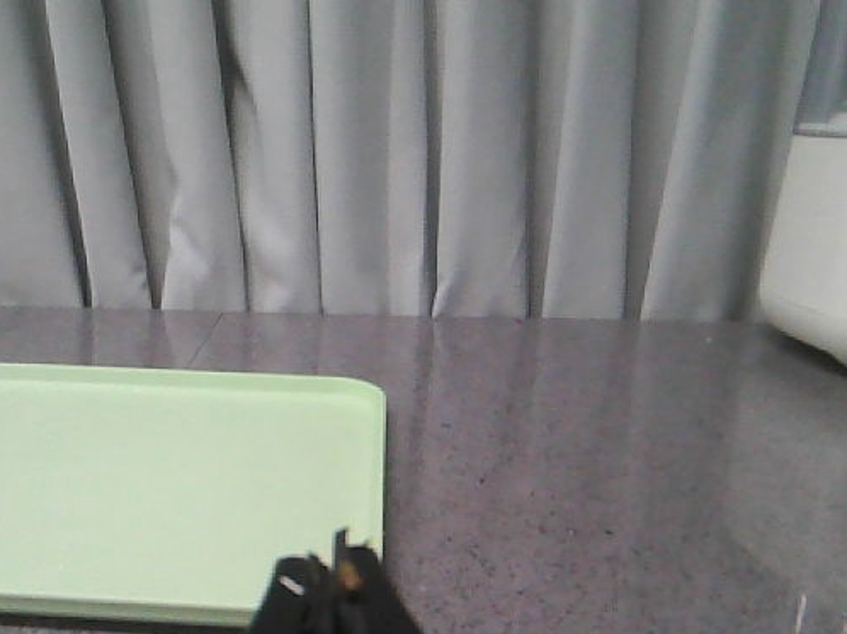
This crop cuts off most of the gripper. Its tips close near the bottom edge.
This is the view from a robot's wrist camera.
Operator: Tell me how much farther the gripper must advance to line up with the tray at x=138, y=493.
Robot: 26.0 cm
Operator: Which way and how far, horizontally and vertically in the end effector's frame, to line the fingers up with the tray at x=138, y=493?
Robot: 8.9 cm to the left, then 11.8 cm down
